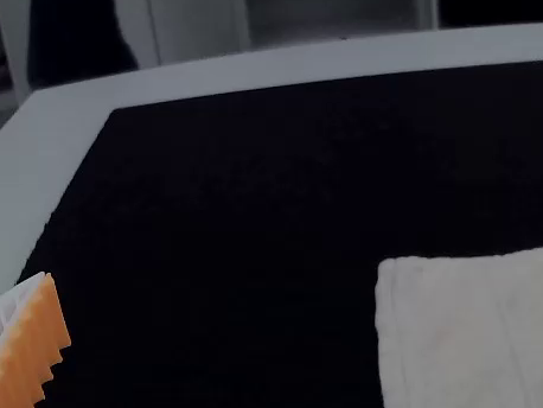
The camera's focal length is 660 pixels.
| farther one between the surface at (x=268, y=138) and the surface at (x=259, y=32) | The surface at (x=259, y=32) |
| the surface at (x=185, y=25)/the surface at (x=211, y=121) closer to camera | The surface at (x=211, y=121) |
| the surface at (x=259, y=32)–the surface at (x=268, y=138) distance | 131 inches |
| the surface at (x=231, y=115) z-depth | 31 inches |
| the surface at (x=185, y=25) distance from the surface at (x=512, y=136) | 122 inches |
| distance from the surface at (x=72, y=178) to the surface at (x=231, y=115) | 8 inches |
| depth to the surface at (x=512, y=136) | 25 inches |
